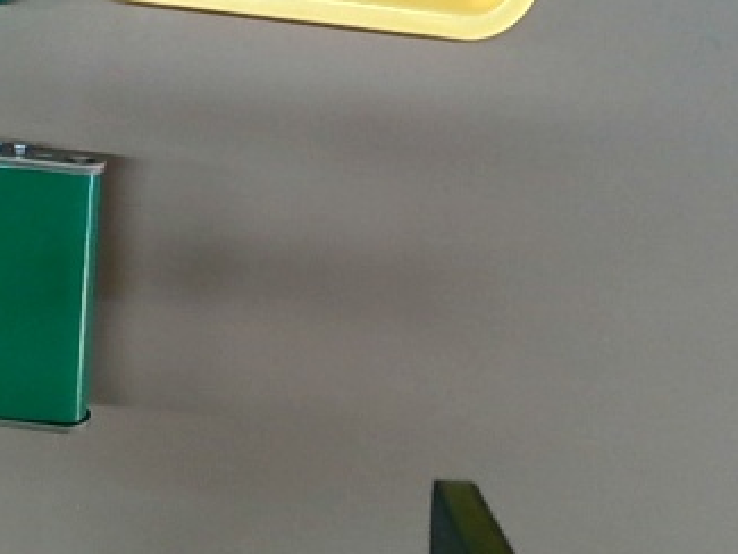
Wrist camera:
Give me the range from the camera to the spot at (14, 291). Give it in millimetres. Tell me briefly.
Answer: Roughly 471 mm.
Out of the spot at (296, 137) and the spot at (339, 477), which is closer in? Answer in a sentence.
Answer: The spot at (296, 137) is closer.
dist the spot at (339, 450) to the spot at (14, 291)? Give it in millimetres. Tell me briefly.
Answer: Approximately 242 mm.
